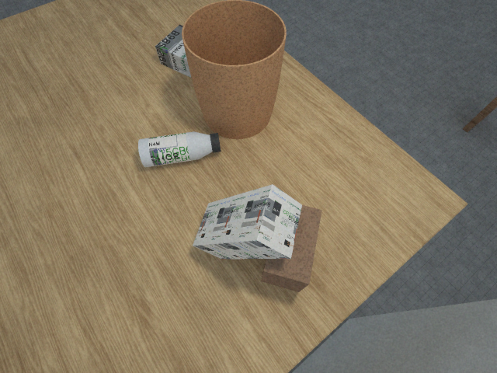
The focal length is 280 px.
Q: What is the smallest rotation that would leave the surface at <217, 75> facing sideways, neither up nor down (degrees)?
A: 0
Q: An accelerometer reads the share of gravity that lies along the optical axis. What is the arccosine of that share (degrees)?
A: 27
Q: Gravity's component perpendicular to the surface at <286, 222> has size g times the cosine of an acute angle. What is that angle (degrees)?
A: 40
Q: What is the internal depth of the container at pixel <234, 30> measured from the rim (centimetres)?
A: 15.2
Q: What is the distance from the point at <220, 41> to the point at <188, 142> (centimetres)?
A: 17.2
